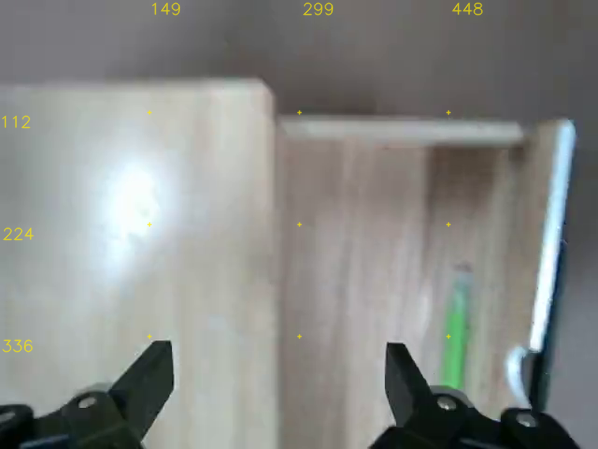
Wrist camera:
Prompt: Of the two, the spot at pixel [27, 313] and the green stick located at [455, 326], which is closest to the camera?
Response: The spot at pixel [27, 313].

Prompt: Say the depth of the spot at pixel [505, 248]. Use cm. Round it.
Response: 29 cm.

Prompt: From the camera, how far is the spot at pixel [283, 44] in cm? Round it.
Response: 38 cm.

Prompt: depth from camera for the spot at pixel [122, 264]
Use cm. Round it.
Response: 20 cm.

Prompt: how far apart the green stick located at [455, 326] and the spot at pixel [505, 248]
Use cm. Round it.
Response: 8 cm.

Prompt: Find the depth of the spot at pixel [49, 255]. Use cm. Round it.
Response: 20 cm.

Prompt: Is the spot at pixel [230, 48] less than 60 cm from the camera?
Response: Yep.

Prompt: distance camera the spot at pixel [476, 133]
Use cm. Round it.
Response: 26 cm.

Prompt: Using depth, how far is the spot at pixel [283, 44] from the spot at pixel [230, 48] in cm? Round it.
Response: 6 cm.

